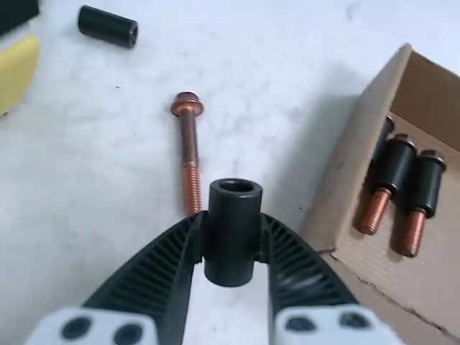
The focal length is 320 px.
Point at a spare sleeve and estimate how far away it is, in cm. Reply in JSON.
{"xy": [108, 26], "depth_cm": 20.1}
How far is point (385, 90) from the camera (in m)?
0.186
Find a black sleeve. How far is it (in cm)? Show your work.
Pixel: (233, 247)
Opposite edges: (230, 287), (232, 178)
Size in pixels = √((232 − 230)² + (287 − 178)²) = 109 px
True size ≈ 4.2 cm
Distance = focal length × true size / size in pixels = 320 × 4.2 / 109 = 12.3 cm
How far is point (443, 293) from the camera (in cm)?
19.3
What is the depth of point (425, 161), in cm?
21.1
